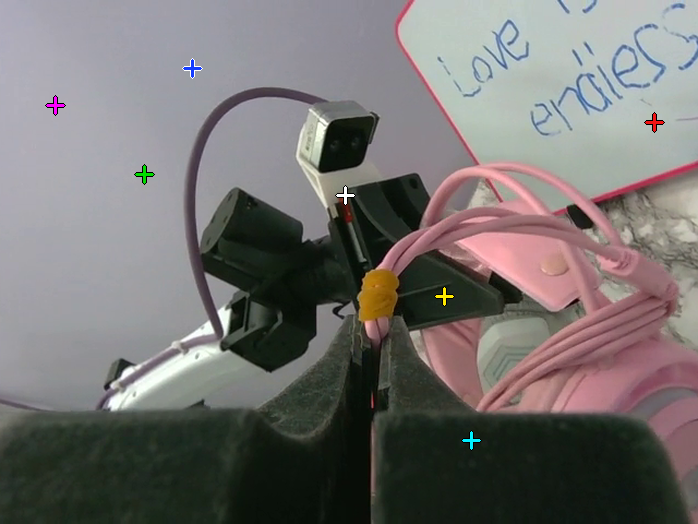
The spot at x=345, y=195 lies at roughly 31.9 cm from the camera.
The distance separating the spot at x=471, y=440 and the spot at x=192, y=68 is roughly 75.1 cm.
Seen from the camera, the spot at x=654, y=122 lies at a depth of 38.1 cm.
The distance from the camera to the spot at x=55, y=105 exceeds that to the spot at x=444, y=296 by 39.2 cm.
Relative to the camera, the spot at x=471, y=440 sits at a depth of 3.1 cm.
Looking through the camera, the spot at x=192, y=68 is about 68.9 cm away.
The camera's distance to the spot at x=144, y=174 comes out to 74.2 cm.
